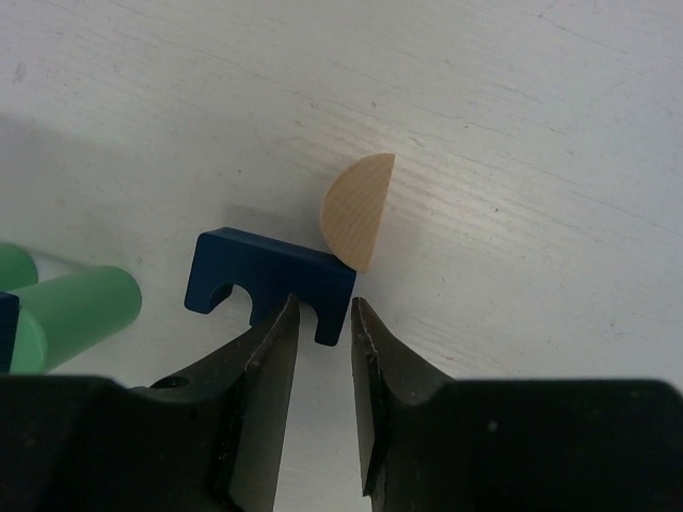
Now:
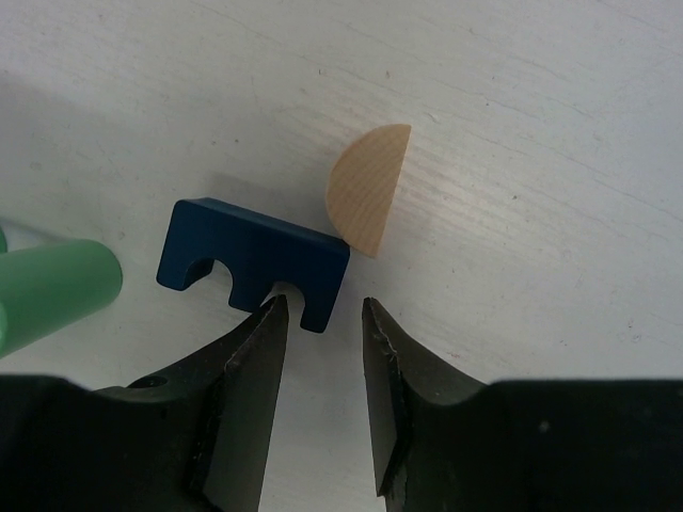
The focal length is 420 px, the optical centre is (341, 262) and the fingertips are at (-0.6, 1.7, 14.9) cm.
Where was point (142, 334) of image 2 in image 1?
[162, 350]
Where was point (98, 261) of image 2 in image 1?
[121, 285]
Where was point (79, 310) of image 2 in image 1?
[105, 331]
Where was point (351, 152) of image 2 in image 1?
[342, 179]
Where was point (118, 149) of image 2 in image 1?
[134, 183]
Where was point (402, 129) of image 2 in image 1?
[387, 157]
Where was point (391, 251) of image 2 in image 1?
[383, 265]
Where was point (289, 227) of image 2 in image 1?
[295, 250]
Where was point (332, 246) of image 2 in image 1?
[336, 268]
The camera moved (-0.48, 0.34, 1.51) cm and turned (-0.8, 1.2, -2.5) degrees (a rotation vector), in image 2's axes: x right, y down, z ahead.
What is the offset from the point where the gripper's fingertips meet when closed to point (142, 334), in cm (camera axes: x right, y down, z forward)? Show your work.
Match in image 1: (162, 350)
Lens distortion: small
Without the rotation = (162, 350) rotated by (0.8, -1.2, 2.5) degrees = (148, 337)
Disparity in x = 148 - 142 = 6 px, too small to triangulate
Depth ≈ 17.1 cm
Right of the camera = (x - centre x) × depth / focal length = (142 - 341) × 17.1 / 420 = -8.1 cm
Down from the camera = (y - centre y) × depth / focal length = (334 - 262) × 17.1 / 420 = 2.9 cm
Offset = (right, down, depth) - fingertips = (-8.1, 2.9, 17.1) - (-0.6, 1.7, 14.9) = (-7.5, 1.2, 2.2) cm
Would closing now pinch that exact spot? no
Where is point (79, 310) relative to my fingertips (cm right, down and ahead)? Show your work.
Match in image 1: (105, 331)
Lens distortion: small
Without the rotation = (105, 331) rotated by (0.8, -1.2, 2.5) degrees = (91, 315)
Disparity in x = 91 - 79 = 12 px
Pixels from centre = 91 - 341 = -250 px
Depth = (focal length × move right - pixels from centre × move ahead) / disparity = (420 × (-0.48) - (-250) × 1.51) / 12 = (-201.6 - (-377.5)) / 12 = 175.9 / 12 = 14.7 cm
Right of the camera = (x - centre x) × depth / focal length = (79 - 341) × 14.7 / 420 = -9.2 cm
Down from the camera = (y - centre y) × depth / focal length = (310 - 262) × 14.7 / 420 = 1.7 cm
Offset = (right, down, depth) - fingertips = (-9.2, 1.7, 14.7) - (-0.6, 1.7, 14.9) = (-8.6, 0.0, -0.2) cm
Would closing now pinch that exact spot? no
